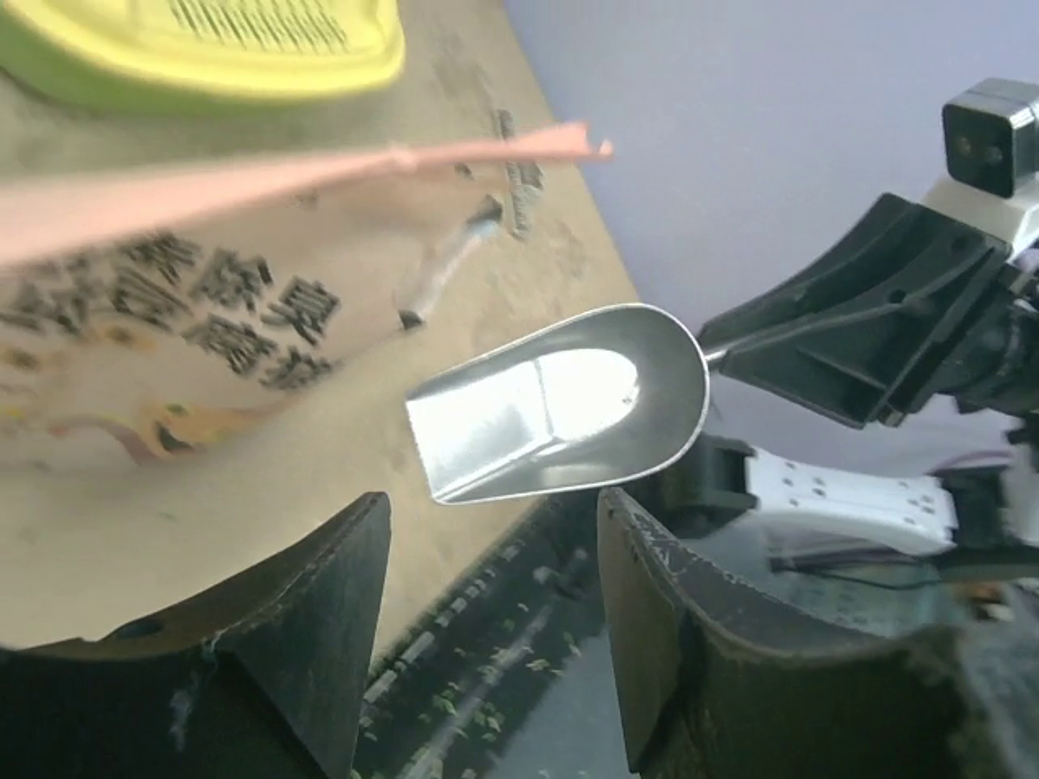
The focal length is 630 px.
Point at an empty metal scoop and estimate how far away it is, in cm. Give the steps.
Pixel: (560, 408)
Endpoints: (421, 459), (706, 364)
Span in the image = √((706 − 421)² + (459 − 364)²) = 300 px
Actual span ≈ 13.4 cm
Depth = focal length × actual span / span in the image = 630 × 13.4 / 300 = 28.1 cm
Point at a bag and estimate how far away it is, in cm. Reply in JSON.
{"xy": [164, 325], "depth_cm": 21.8}
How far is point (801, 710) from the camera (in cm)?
4.9
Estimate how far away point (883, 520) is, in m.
0.546
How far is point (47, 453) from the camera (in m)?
0.269
